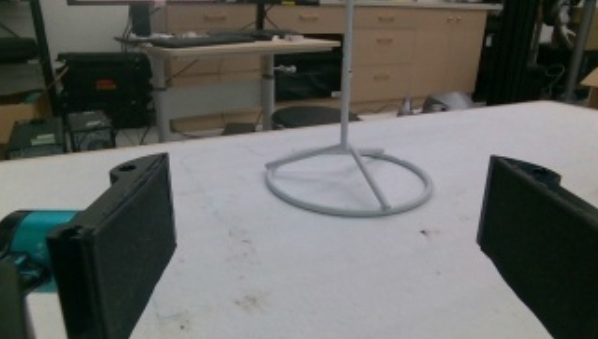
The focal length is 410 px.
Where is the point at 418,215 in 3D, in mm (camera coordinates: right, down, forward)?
(87, 33, 298)

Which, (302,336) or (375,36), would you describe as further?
(375,36)

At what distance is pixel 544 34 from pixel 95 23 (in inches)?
125.19

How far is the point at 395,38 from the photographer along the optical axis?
2977 millimetres

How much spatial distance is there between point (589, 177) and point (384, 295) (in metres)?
0.275

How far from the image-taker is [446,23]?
3092 millimetres

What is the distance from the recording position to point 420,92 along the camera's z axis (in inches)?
127.02

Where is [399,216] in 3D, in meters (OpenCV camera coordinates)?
(0.072, 0.034, 0.294)

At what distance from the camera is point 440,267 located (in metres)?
0.239

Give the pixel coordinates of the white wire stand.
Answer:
[347, 45]

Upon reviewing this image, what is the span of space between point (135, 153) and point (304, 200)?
197 millimetres

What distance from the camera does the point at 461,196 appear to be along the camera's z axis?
329 millimetres

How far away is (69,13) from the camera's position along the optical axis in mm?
2699

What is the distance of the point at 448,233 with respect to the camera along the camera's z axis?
0.273 meters

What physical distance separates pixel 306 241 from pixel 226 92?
6.088 feet

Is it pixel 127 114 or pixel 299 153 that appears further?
pixel 127 114

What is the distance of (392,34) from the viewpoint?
2956 millimetres

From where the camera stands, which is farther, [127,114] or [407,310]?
[127,114]
